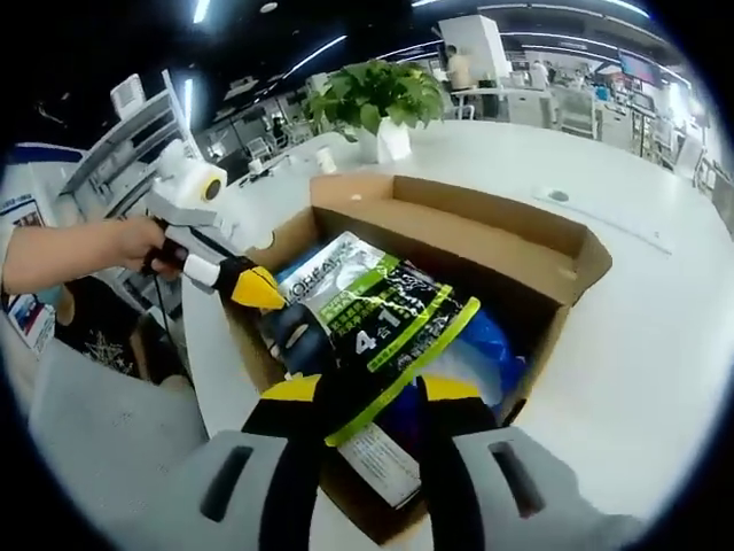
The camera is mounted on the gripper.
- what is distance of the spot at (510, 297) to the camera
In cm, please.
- 13.4 centimeters
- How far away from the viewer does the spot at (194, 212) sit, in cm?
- 18.6 centimeters
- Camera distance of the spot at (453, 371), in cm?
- 12.4 centimeters
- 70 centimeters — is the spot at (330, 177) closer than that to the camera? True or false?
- True
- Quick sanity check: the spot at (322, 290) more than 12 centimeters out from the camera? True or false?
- True
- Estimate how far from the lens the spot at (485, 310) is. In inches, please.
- 5.6 inches
